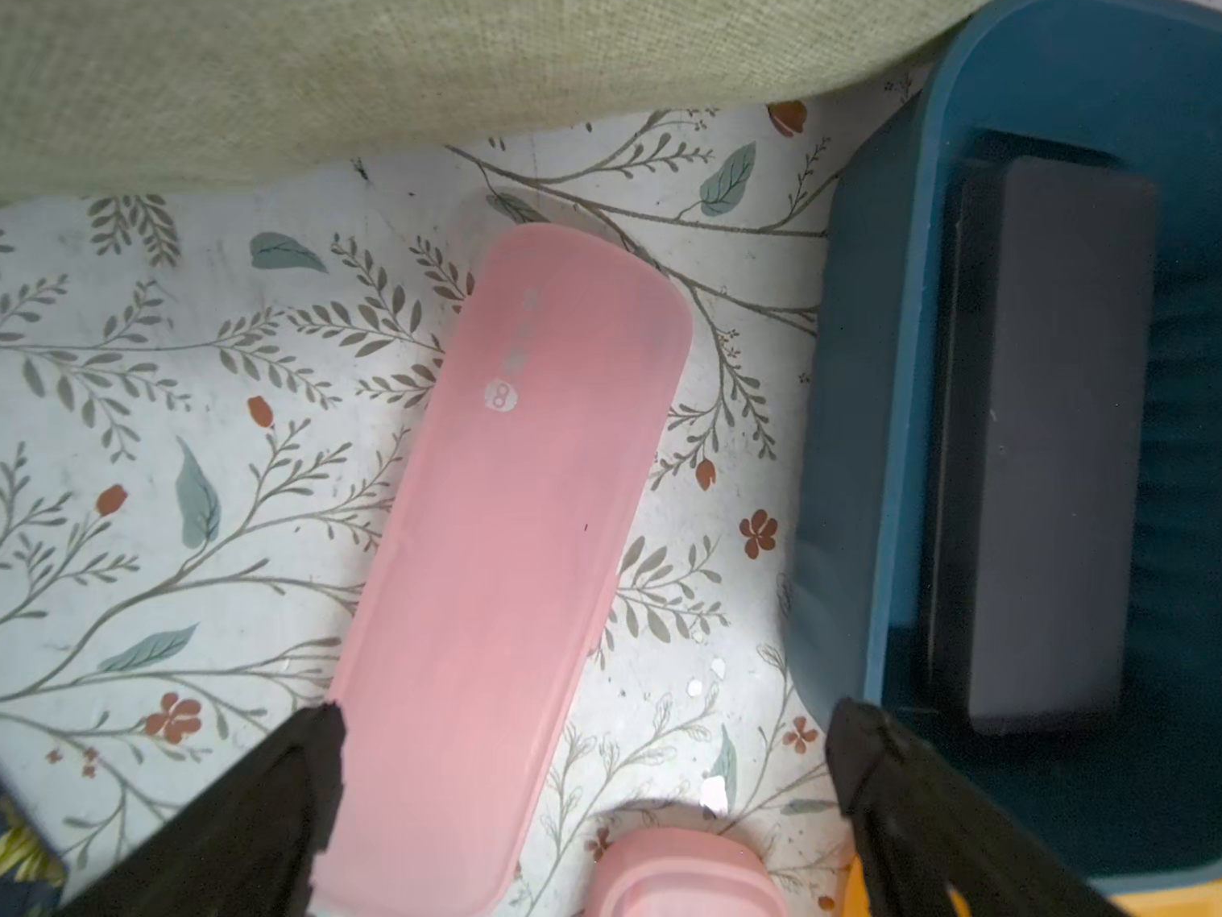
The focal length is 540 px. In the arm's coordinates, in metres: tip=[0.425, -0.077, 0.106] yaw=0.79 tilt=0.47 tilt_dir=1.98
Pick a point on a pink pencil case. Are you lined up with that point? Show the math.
Pink pencil case: pixel (519, 537)
Spot straight below the gripper: (552, 574)
Gap right in the picture ≈ -0.011 m
Gap up in the picture ≈ 0.012 m
Picture right, in the arm's axes = (cos(yaw), sin(yaw)) = (cos(0.79), sin(0.79)) = (0.704, 0.710)
Picture up, in the arm's axes = (-sin(yaw), cos(yaw)) = (-0.710, 0.704)
Move = gap right × picture right + gap up × picture up = -0.011 × (0.704, 0.710) + 0.012 × (-0.710, 0.704) = (-0.016, 0.001) m
New position = tip + move = (0.425, -0.077) + (-0.016, 0.001) = (0.409, -0.076) m
Distance to move = √((-0.016)² + 0.001²) = 0.016 m
Lined up (within 0.02 m)? 0.016 < 0.02, so yes
